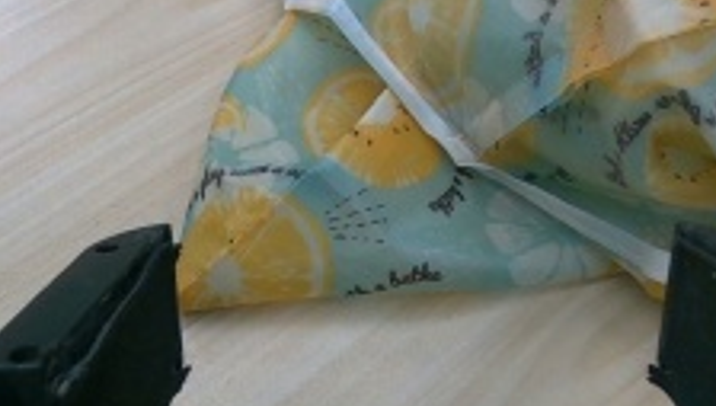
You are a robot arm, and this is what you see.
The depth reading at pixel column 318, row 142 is 19.4 centimeters.
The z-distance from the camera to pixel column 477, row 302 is 18.9 centimeters.
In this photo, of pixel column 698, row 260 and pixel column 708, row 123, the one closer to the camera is pixel column 698, row 260.
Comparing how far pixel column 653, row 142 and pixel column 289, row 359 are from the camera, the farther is pixel column 289, row 359.
